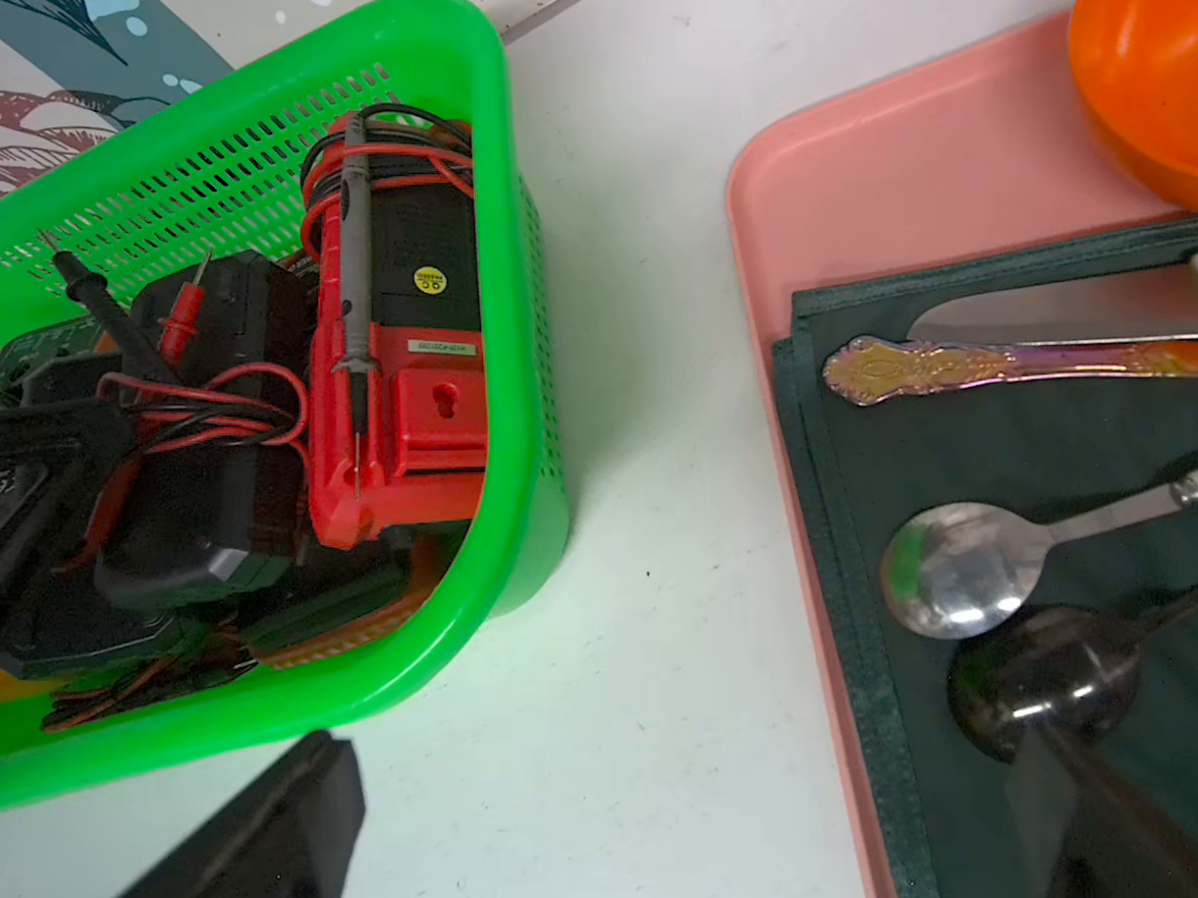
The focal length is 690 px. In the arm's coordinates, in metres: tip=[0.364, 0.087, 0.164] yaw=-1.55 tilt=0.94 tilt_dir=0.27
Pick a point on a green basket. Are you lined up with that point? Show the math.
Green basket: pixel (191, 181)
Spot straight below the gripper: (833, 738)
Offset right in the image ≈ -0.283 m
Offset up in the image ≈ 0.228 m
Image right, in the arm's axes = (cos(yaw), sin(yaw)) = (cos(-1.55), sin(-1.55)) = (0.021, -1.000)
Image up, in the arm's axes = (-sin(yaw), cos(yaw)) = (1.000, 0.021)
Move = offset right × image right + offset up × image up = -0.283 × (0.021, -1.000) + 0.228 × (1.000, 0.021) = (0.222, 0.288) m
Target = tip + move = (0.364, 0.087) + (0.222, 0.288) = (0.586, 0.375) m
Length of the move = √(0.222² + 0.288²) = 0.364 m
Lined up (within 0.02 m)? 0.364 ≥ 0.02, so no
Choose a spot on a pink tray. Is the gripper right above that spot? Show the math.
Pink tray: pixel (951, 164)
Spot straight below the gripper: (833, 738)
Offset right in the image ≈ 0.067 m
Offset up in the image ≈ 0.200 m
Image right, in the arm's axes = (cos(yaw), sin(yaw)) = (cos(-1.55), sin(-1.55)) = (0.021, -1.000)
Image up, in the arm's axes = (-sin(yaw), cos(yaw)) = (1.000, 0.021)
Move = offset right × image right + offset up × image up = 0.067 × (0.021, -1.000) + 0.200 × (1.000, 0.021) = (0.201, -0.063) m
Target = tip + move = (0.364, 0.087) + (0.201, -0.063) = (0.565, 0.024) m
Length of the move = √(0.201² + (-0.063)²) = 0.211 m
Lined up (within 0.02 m)? 0.211 ≥ 0.02, so no
